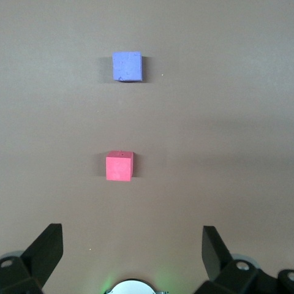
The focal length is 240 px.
What's the distance to the red-pink cube at 119,166 from the camera position? Use a full sentence.
=> In this image, the depth of the red-pink cube at 119,166 is roughly 57.2 centimeters.
Align with the purple-blue cube at 127,65: left or right? Use a full sentence.
=> To bring the tool in line with the purple-blue cube at 127,65, nudge it left.
The purple-blue cube at 127,65 relative to the end effector axis, up/down, as seen from the wrist camera? Use a full sentence.
=> For the arm to point straight at the purple-blue cube at 127,65, its up/down shift in the gripper's own frame is 21.4 centimeters up.
Which way is the red-pink cube at 119,166 from the fingertips, left or right, and how far? Use a full sentence.
=> The arm's lateral step to align the jaws with the red-pink cube at 119,166 is 5.8 centimeters to the left.
